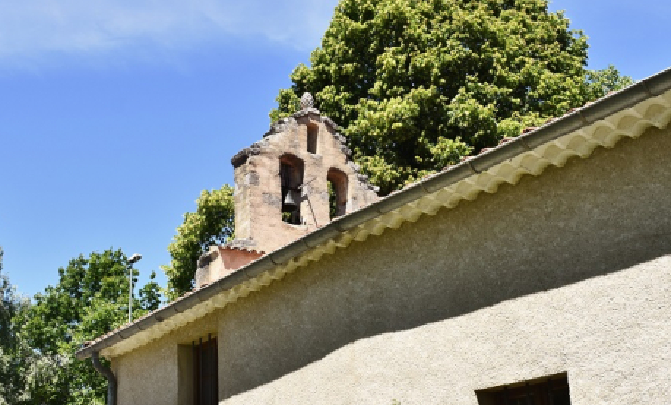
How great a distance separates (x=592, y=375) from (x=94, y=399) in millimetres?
24678

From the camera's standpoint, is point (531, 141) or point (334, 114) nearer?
point (531, 141)

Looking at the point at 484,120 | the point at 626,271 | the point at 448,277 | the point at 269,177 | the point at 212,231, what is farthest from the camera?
the point at 212,231

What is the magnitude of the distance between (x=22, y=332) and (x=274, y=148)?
18.2 metres

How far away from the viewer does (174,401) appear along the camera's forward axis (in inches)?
427

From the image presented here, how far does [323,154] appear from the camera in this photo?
47.6 ft

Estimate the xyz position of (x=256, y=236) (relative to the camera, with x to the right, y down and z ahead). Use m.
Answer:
(-1.19, 0.51, 13.35)

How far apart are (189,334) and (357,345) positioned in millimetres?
3418

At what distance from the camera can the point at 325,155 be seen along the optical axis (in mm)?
14516

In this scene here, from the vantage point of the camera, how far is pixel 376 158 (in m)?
20.1

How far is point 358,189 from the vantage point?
14878 millimetres

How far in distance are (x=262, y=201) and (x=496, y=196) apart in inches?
267

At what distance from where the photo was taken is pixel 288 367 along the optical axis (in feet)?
29.6

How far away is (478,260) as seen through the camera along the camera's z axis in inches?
284

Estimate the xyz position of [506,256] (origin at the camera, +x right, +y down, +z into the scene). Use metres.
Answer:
(1.36, 0.43, 6.98)

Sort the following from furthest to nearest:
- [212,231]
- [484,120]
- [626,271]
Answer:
1. [212,231]
2. [484,120]
3. [626,271]

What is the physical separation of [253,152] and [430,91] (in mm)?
7728

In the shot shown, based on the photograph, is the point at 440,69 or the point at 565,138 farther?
the point at 440,69

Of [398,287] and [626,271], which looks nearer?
[626,271]

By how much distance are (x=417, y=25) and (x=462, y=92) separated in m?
2.47

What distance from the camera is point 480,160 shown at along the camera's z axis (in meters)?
6.71

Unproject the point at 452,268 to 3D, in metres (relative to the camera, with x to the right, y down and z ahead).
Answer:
(0.99, 0.55, 7.43)

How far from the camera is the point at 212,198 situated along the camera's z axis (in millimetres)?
22978
